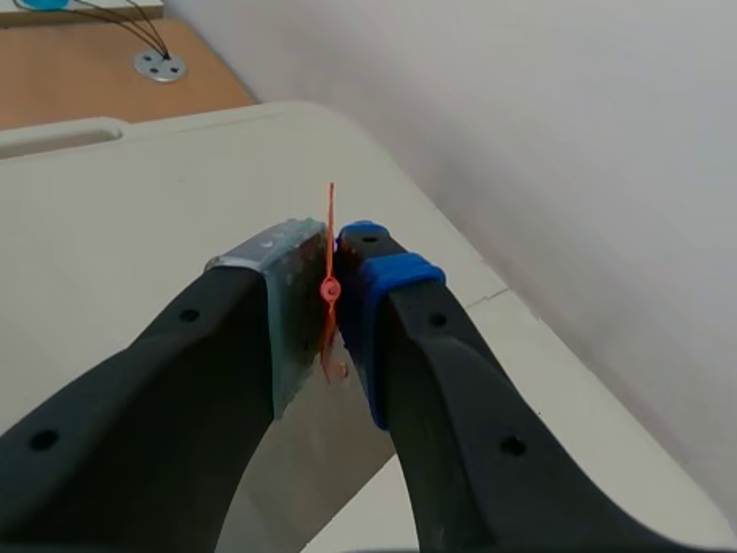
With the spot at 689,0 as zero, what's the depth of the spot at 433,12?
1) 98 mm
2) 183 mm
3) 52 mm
2)
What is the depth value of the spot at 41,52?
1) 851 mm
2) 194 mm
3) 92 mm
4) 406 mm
1)
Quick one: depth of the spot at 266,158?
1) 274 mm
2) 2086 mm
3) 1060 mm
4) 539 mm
4)
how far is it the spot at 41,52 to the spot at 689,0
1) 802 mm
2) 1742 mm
1)
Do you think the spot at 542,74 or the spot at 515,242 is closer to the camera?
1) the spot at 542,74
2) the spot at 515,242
1)
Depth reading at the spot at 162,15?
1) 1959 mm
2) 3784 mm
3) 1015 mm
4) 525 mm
3)
